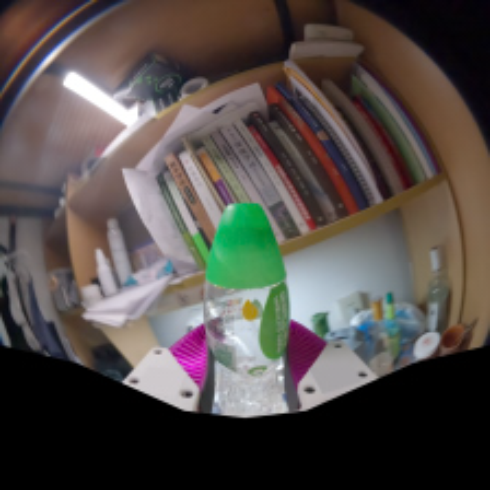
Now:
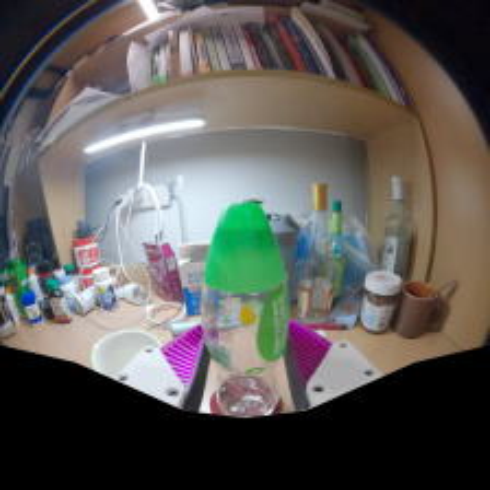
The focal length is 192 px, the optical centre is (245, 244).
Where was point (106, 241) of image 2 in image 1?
hidden
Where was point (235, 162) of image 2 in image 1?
[287, 264]
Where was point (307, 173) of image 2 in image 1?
[353, 250]
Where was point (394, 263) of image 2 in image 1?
[436, 321]
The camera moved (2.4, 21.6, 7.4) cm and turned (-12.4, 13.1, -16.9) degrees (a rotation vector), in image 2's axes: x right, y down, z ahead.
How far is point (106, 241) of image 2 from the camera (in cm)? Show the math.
Same point in image 1: hidden, so can't triangulate
Depth by eye ≈ 60.7 cm
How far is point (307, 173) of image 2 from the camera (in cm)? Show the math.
Same point in image 1: (353, 250)
Lens distortion: too large to triangulate
Depth by eye ≈ 59.7 cm
